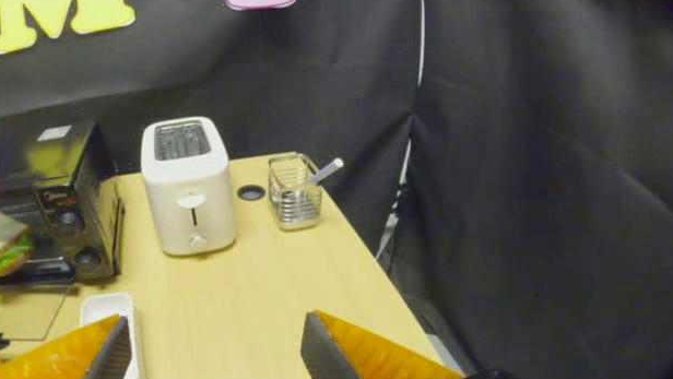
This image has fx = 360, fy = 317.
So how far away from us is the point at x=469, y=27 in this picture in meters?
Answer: Around 0.710 m.
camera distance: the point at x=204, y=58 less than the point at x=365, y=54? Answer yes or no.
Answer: Yes.
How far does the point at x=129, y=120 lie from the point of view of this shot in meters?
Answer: Looks like 0.701 m.
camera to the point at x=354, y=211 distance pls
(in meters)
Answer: I'd estimate 1.124 m.
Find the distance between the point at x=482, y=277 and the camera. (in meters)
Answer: The point at x=482, y=277 sits about 0.853 m away.
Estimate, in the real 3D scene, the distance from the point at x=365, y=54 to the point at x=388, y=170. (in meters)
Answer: I'd say 0.405 m.
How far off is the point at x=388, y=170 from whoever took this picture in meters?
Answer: About 1.092 m.
